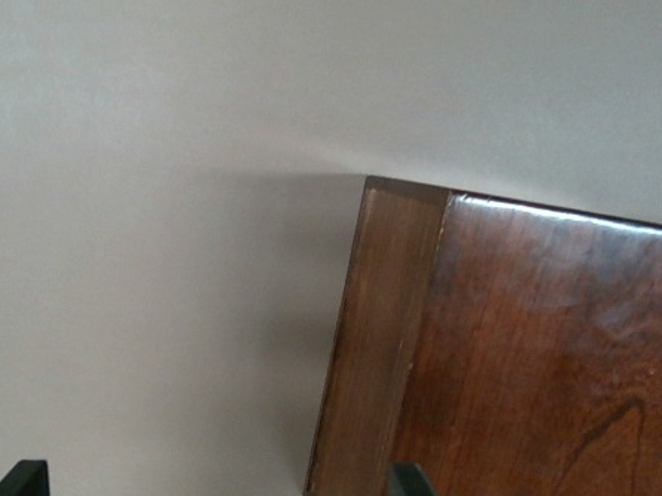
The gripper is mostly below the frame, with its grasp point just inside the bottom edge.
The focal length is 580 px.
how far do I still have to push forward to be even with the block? 20.2 centimetres.
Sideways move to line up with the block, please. 18.5 centimetres to the right.
